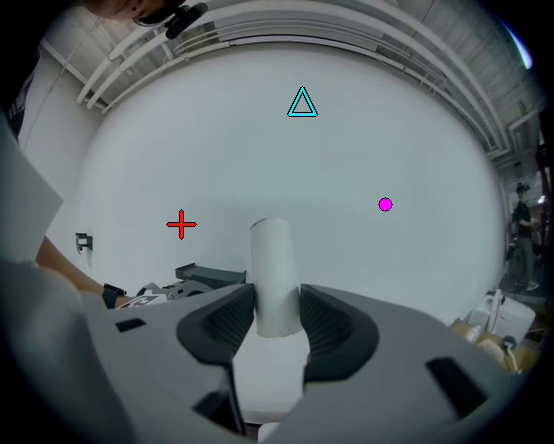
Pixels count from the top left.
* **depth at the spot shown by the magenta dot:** 35.8 cm
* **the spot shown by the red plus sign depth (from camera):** 36.9 cm
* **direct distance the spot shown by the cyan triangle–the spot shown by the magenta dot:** 49.3 cm
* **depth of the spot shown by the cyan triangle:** 41.4 cm
